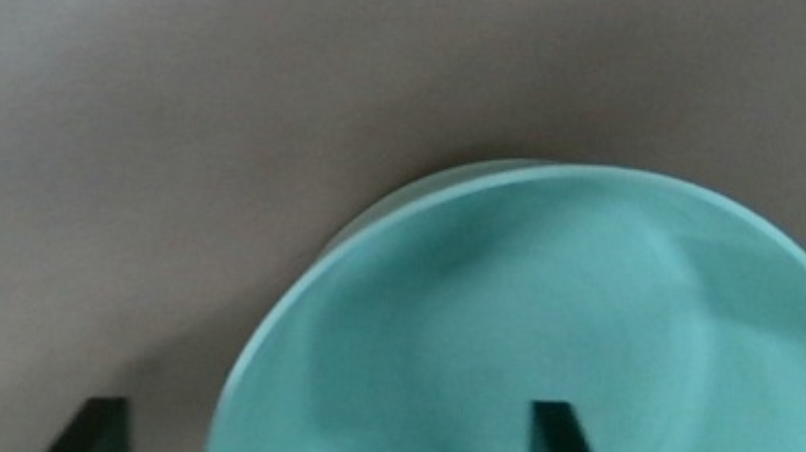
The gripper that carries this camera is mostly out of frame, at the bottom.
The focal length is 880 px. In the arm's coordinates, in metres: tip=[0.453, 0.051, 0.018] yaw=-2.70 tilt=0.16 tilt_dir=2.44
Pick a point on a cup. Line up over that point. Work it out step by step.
Cup: pixel (621, 294)
Where the gripper would land: (330, 379)
Offset right in the image ≈ 0.061 m
Offset up in the image ≈ 0.015 m
Image right, in the arm's axes = (cos(yaw), sin(yaw)) = (cos(-2.70), sin(-2.70)) = (-0.904, -0.427)
Image up, in the arm's axes = (-sin(yaw), cos(yaw)) = (0.427, -0.904)
Move = offset right × image right + offset up × image up = 0.061 × (-0.904, -0.427) + 0.015 × (0.427, -0.904) = (-0.049, -0.040) m
New position = tip + move = (0.453, 0.051) + (-0.049, -0.040) = (0.404, 0.011) m
Distance to move = √((-0.049)² + (-0.040)²) = 0.063 m
Lined up before moving (within 0.02 m)? 0.063 ≥ 0.02, so no
